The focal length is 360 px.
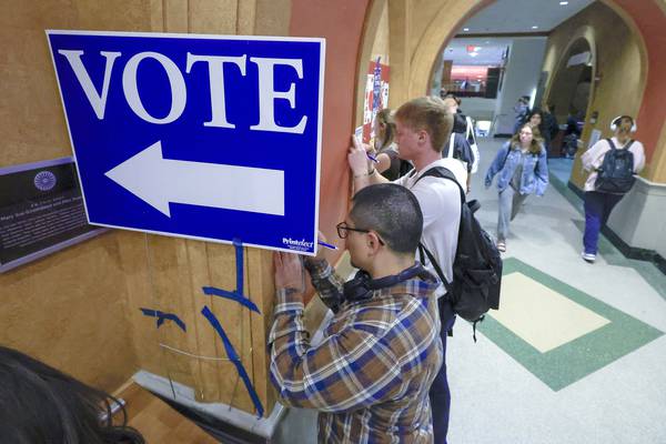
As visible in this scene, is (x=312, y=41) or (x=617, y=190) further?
(x=617, y=190)

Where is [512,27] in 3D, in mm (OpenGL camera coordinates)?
(5454, 5927, -10977)

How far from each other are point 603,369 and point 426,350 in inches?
99.4

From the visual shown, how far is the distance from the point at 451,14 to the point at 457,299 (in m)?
4.38

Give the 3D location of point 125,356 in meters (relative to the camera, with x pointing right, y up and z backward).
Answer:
(-0.82, -0.53, -1.42)

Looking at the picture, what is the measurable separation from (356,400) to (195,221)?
0.66 meters

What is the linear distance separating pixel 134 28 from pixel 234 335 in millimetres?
963

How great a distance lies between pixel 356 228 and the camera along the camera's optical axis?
42.0 inches

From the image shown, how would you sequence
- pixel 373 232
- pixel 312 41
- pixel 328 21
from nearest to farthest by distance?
1. pixel 312 41
2. pixel 373 232
3. pixel 328 21

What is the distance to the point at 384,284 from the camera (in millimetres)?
1022

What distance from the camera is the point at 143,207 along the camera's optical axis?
109cm

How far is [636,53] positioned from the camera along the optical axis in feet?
16.3

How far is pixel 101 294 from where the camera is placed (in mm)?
1257

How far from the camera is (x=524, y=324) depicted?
10.2 feet

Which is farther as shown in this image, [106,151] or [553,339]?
[553,339]

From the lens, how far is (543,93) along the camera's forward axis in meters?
12.1

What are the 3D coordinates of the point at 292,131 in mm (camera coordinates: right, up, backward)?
(-101, 225, -897)

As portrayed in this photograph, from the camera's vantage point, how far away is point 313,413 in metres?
1.78

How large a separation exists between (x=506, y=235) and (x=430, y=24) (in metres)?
3.00

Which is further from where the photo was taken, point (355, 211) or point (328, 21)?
point (328, 21)

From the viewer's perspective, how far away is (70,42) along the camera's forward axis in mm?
937

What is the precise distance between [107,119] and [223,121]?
0.36m

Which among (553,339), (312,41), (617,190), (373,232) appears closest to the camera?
(312,41)
